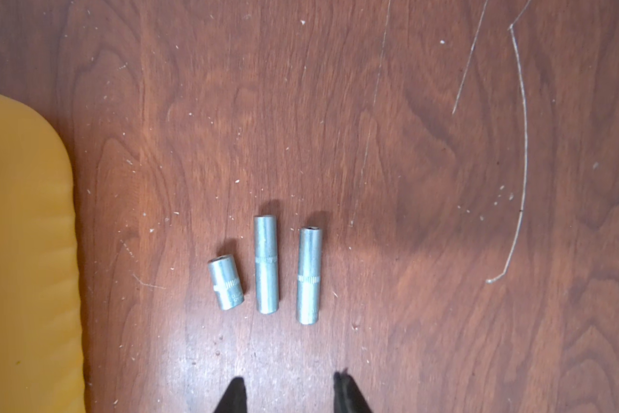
<question>Would moving the gripper left take it toward the long socket at pixel [264, 223]?</question>
<answer>Yep.</answer>
<question>Is the claw right of the smaller socket at pixel [223, 270]?</question>
<answer>Yep.</answer>
<question>Which way in the image should the gripper move, vertically, to back off from the long socket at pixel [264, 223]? Reply with up or down.</question>
<answer>Down.</answer>
